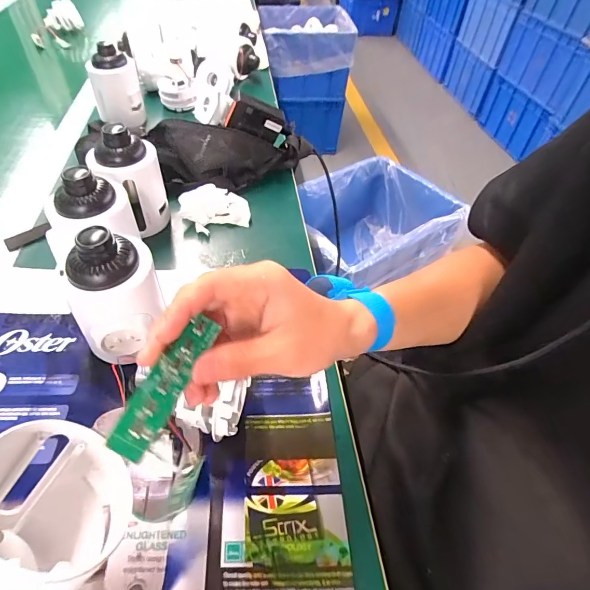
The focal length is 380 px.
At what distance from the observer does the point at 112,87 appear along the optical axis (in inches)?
22.23

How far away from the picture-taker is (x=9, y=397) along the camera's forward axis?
309 mm

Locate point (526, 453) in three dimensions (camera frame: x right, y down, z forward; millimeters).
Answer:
(157, 107, 286)

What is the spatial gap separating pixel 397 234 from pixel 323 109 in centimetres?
83.7

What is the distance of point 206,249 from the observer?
45.4 cm

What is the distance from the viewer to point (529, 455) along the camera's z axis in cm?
28.4

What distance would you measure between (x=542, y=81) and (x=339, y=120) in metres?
0.964

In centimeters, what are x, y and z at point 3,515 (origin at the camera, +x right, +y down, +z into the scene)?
(-17.5, 13.1, 22.2)

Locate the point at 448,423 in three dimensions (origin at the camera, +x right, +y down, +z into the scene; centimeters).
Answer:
(13.0, 10.8, 35.0)

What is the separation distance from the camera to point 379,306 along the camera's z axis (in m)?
0.274

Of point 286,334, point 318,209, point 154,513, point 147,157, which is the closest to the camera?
point 286,334

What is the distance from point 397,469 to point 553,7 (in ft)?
7.280

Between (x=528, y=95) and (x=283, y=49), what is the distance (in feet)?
4.113

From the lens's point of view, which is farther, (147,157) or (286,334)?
(147,157)

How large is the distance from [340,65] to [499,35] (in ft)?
3.257

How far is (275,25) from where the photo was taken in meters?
1.927

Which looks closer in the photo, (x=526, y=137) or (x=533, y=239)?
(x=533, y=239)

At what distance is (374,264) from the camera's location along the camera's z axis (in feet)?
3.870

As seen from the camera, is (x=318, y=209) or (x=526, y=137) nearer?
(x=318, y=209)

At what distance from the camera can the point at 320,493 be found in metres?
0.293

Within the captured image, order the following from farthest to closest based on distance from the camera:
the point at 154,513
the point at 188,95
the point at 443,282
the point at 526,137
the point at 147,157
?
the point at 526,137 → the point at 188,95 → the point at 147,157 → the point at 443,282 → the point at 154,513

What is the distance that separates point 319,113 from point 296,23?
1.549 ft

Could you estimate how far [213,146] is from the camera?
51.1 centimetres
